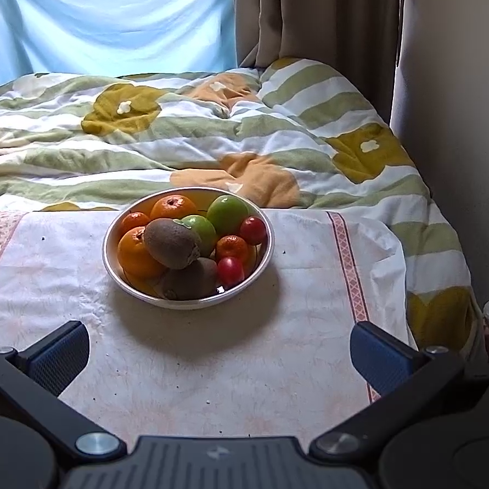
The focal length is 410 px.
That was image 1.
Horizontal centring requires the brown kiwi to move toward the right.
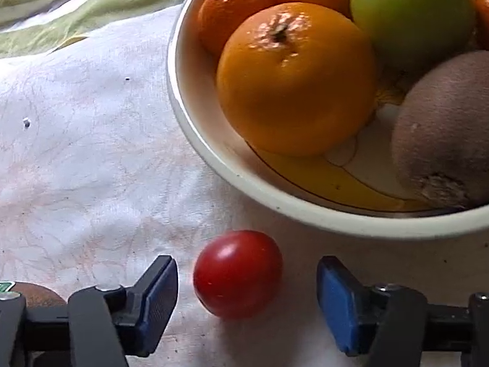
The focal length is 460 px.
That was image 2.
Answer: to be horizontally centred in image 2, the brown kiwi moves left.
